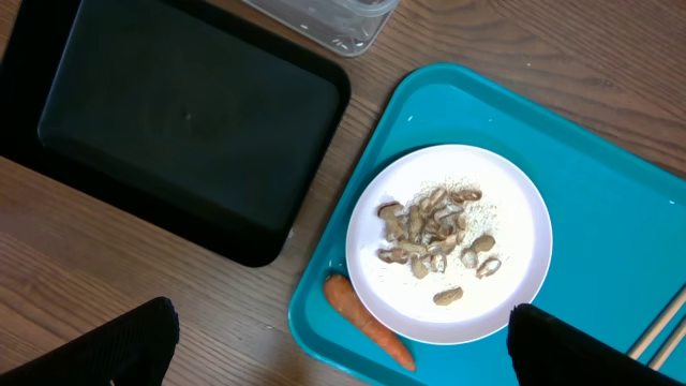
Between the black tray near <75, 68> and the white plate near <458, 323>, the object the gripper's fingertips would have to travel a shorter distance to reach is the white plate.
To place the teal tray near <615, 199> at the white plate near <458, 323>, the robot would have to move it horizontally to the left in the image.
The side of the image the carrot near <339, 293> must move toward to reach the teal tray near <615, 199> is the right.
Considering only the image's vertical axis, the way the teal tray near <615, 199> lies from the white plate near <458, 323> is up.
